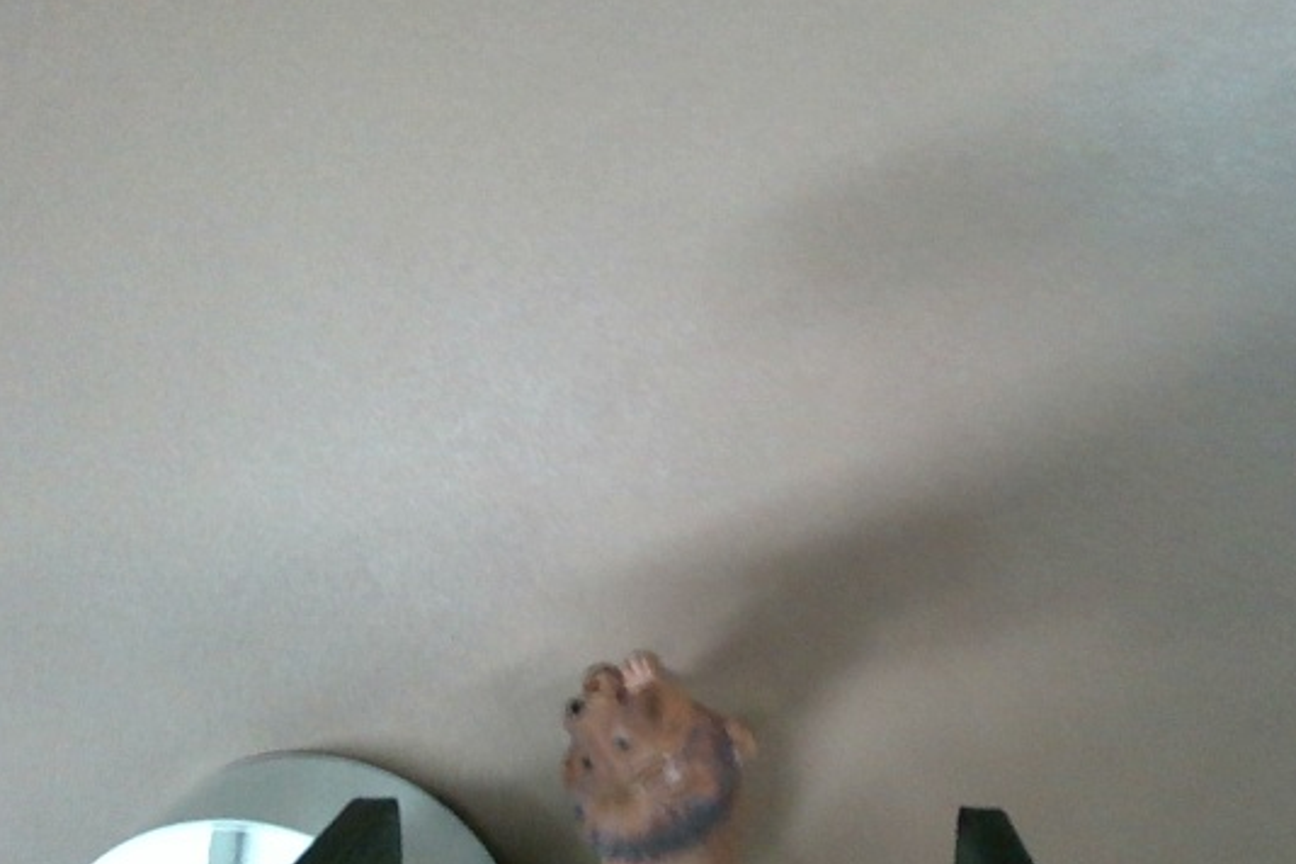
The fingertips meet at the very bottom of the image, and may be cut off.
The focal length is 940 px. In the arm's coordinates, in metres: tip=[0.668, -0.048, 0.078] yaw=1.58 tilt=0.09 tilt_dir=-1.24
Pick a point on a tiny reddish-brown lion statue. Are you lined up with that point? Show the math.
Tiny reddish-brown lion statue: pixel (663, 848)
Spot straight below the gripper: (692, 816)
Error right in the image ≈ -0.006 m
Error up in the image ≈ -0.006 m
Image right, in the arm's axes = (cos(yaw), sin(yaw)) = (cos(1.58), sin(1.58)) = (-0.009, 1.000)
Image up, in the arm's axes = (-sin(yaw), cos(yaw)) = (-1.000, -0.009)
Move = error right * image right + error up * image up = -0.006 * (-0.009, 1.000) + (-0.006) * (-1.000, -0.009) = (0.006, -0.006) m
Target = tip + move = (0.668, -0.048) + (0.006, -0.006) = (0.674, -0.054) m
Length of the move = sqrt(0.006^2 + (-0.006)^2) = 0.008 m
Lined up (within 0.02 m)? 0.008 < 0.02, so yes
